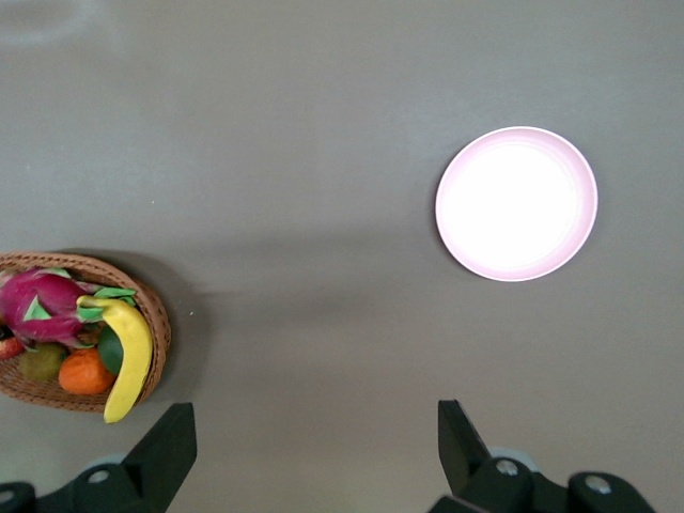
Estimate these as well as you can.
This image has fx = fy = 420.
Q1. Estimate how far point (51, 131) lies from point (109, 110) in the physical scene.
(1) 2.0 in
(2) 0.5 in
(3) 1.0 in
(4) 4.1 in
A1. (4)

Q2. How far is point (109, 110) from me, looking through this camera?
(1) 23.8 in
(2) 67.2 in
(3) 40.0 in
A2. (1)

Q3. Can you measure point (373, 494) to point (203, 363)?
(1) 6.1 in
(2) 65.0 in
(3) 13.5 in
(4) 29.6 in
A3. (3)

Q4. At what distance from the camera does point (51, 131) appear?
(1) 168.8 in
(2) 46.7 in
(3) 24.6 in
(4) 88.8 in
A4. (3)

